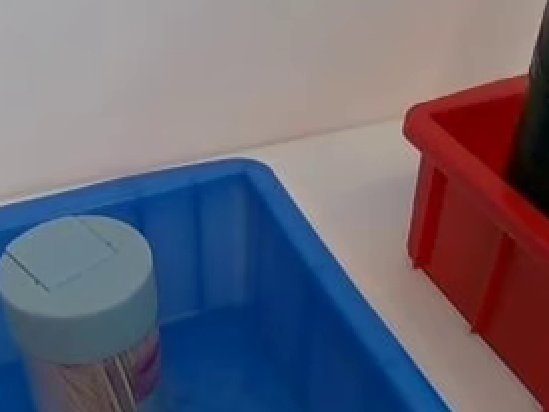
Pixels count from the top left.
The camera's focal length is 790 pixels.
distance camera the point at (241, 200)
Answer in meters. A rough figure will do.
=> 0.30 meters.
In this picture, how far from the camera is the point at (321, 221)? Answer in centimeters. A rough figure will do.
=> 39 centimeters.
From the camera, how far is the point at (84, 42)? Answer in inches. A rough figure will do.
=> 15 inches.
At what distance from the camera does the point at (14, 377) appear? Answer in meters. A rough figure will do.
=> 0.29 meters.
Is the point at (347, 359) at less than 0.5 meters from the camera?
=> Yes.
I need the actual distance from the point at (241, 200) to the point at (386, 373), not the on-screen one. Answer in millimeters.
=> 105 millimeters.
